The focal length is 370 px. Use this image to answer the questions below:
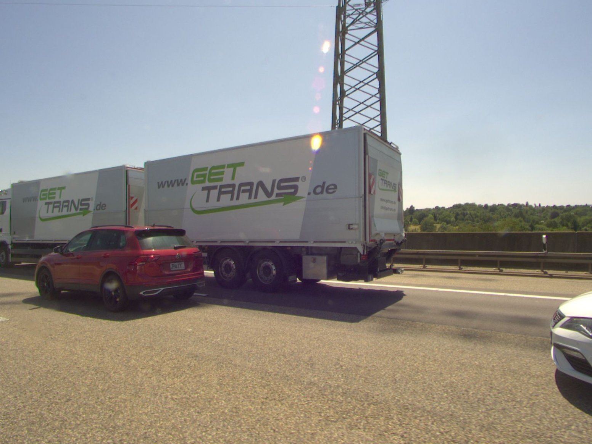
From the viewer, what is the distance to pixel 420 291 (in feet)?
31.7

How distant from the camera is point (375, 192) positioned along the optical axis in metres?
8.38

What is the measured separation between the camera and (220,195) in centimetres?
1024

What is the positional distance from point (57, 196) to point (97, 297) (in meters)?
7.89

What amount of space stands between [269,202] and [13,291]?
6949 millimetres

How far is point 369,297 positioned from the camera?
8.59m

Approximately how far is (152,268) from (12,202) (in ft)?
45.1

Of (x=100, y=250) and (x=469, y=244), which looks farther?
(x=469, y=244)

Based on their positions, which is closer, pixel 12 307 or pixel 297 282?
pixel 12 307

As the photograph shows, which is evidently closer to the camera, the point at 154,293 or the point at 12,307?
the point at 154,293

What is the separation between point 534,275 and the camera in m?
12.4

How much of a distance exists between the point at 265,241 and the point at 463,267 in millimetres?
8781

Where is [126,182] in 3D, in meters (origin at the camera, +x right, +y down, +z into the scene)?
(-5.58, -1.26, 12.44)

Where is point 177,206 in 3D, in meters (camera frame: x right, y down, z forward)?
(-3.47, -0.43, 11.01)

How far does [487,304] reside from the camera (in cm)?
781

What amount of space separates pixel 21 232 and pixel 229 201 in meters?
11.7

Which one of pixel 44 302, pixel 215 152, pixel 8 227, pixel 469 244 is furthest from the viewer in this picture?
pixel 8 227

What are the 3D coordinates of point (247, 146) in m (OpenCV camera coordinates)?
(-1.25, -1.86, 9.67)

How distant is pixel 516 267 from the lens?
13912mm

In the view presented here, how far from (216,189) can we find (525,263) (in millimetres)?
11547

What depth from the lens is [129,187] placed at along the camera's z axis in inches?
482

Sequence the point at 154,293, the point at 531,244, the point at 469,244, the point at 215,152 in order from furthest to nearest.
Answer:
the point at 469,244 → the point at 531,244 → the point at 215,152 → the point at 154,293

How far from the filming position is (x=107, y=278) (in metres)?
7.27
